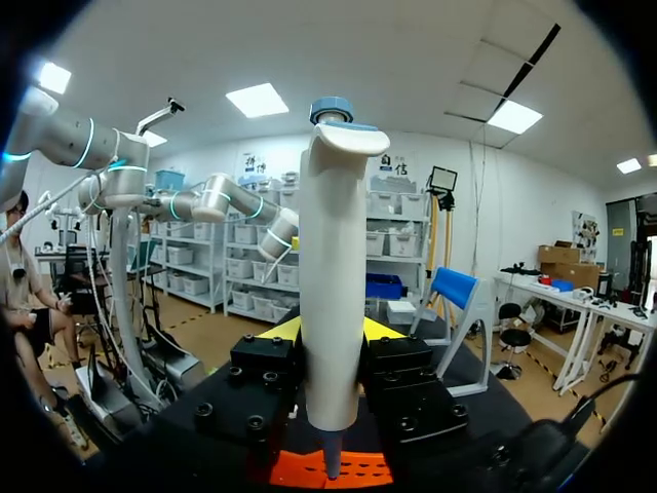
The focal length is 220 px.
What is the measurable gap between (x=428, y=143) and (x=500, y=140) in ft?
3.782

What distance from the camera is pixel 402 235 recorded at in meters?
2.022

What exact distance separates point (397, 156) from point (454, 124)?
914 millimetres

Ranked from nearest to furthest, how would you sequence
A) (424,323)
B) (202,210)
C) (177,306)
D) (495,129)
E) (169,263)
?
(202,210), (424,323), (495,129), (177,306), (169,263)

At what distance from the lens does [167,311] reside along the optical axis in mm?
2142

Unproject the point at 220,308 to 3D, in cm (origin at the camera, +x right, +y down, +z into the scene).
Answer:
(-159.4, 97.4, 265.9)

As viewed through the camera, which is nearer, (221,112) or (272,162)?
(221,112)

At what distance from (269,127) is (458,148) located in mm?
2725

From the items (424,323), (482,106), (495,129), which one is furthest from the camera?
(495,129)

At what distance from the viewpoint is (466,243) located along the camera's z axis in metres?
2.458

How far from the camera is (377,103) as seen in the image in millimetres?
2064

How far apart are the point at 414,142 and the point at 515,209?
1.838 metres

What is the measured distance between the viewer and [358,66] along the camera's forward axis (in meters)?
1.481

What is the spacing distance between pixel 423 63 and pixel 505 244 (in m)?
2.549

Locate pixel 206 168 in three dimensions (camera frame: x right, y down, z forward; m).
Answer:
(-2.190, -1.228, 3.165)

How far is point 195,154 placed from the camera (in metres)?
3.244

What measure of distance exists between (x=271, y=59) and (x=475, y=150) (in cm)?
284.4

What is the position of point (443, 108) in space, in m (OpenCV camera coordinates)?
(1.262, -1.493, 1.896)

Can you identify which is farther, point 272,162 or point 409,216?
point 272,162

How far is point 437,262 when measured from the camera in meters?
2.487

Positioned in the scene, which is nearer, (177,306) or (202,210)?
(202,210)

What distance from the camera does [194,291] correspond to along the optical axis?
2.640 metres

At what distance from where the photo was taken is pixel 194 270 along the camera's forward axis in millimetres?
2596
